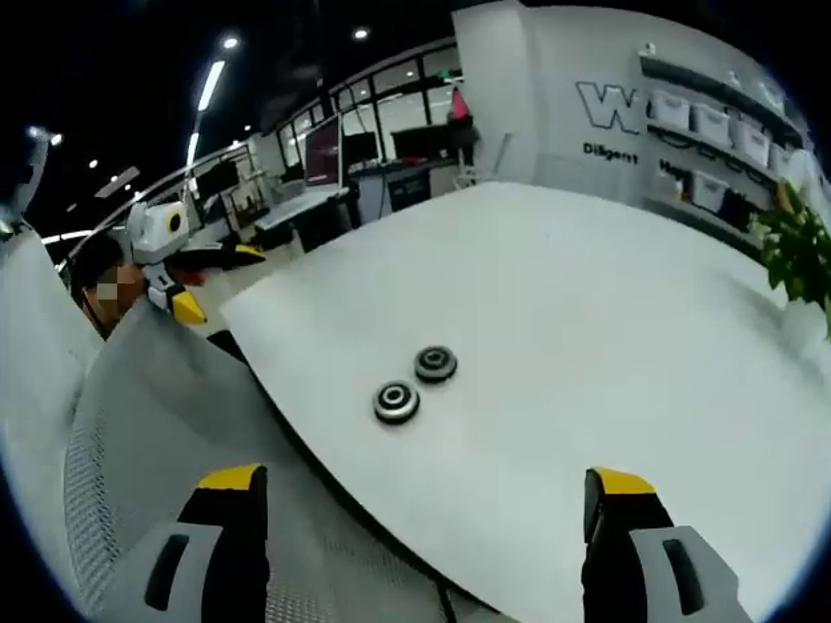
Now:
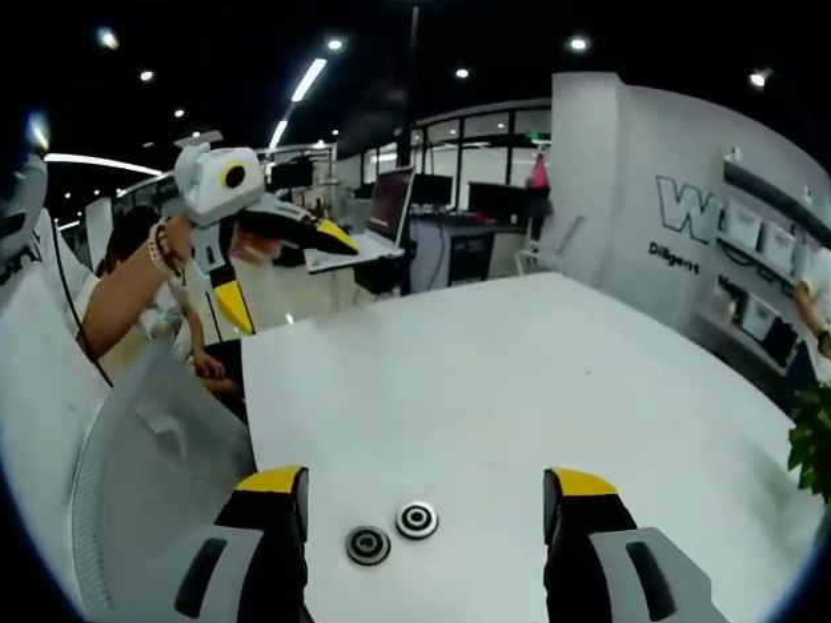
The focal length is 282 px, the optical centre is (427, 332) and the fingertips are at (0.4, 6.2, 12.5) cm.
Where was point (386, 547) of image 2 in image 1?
[413, 395]
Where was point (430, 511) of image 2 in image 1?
[446, 351]
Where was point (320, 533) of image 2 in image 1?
[344, 406]
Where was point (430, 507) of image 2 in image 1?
[445, 348]
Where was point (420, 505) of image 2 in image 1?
[434, 347]
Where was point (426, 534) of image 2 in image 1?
[448, 373]
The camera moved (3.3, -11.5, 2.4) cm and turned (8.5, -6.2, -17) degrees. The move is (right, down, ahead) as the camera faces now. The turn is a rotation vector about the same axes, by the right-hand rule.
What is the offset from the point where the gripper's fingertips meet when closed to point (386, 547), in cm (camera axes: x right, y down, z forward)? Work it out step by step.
Same point in image 1: (413, 395)
Lens distortion: too large to triangulate
Estimated depth: about 21.0 cm
Right of the camera: about -3.9 cm
Down from the camera: about 20.5 cm
Offset = (right, down, depth) - fingertips = (-3.9, 20.5, 21.0) - (0.4, 6.2, 12.5) = (-4.3, 14.3, 8.5) cm
Between the fingers? no
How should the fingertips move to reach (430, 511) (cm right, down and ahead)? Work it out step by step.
Same point in image 1: (446, 351)
Lens distortion: too large to triangulate
Estimated depth: about 24.8 cm
Right of the camera: about 0.4 cm
Down from the camera: about 18.5 cm
Offset = (right, down, depth) - fingertips = (0.4, 18.5, 24.8) - (0.4, 6.2, 12.5) = (0.0, 12.3, 12.3) cm
Between the fingers? no
